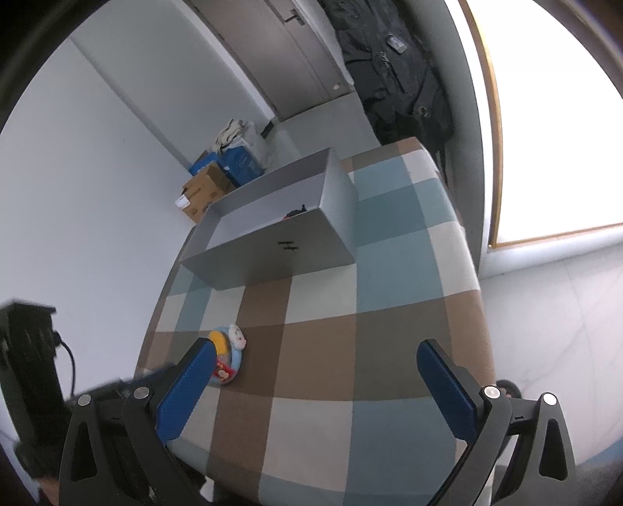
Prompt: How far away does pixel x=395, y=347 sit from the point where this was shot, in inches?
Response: 5.6

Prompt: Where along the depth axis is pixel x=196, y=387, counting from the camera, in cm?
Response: 8.1

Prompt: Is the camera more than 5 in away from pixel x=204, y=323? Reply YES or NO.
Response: YES

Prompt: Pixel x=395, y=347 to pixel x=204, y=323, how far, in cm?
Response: 21.4

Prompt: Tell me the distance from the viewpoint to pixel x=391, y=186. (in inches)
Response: 8.9

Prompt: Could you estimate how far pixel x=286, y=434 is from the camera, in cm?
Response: 13.8

